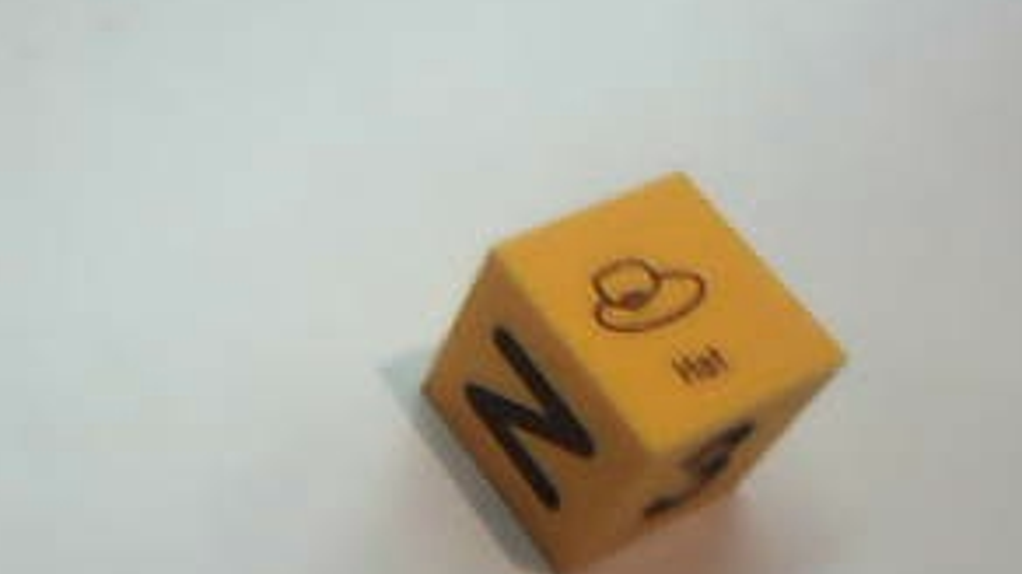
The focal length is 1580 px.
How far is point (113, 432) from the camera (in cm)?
31.3
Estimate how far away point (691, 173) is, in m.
0.392
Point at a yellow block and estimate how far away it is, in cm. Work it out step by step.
Pixel: (628, 351)
Edges: (480, 469), (758, 257)
Apparent span = √((758 - 480)² + (469 - 257)²) = 350 px
Physical span ≈ 6.9 cm
Distance = focal length · physical span / apparent span = 1580 · 6.9 / 350 = 31.1 cm
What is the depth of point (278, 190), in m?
0.361
